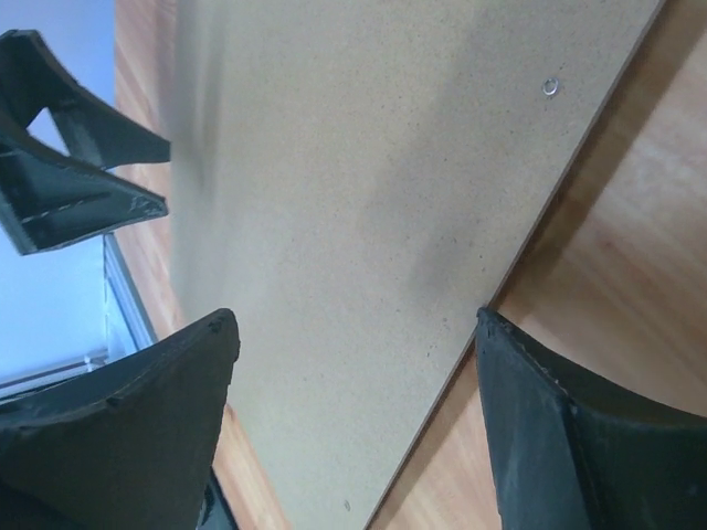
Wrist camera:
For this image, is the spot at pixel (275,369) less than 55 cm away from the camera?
Yep.
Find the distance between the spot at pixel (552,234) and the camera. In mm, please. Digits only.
143
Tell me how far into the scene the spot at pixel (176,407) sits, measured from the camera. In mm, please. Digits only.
105
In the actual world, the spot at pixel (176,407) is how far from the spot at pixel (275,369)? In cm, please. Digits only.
21.5
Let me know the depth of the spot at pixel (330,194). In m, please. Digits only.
0.228
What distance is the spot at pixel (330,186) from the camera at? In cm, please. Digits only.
22.7
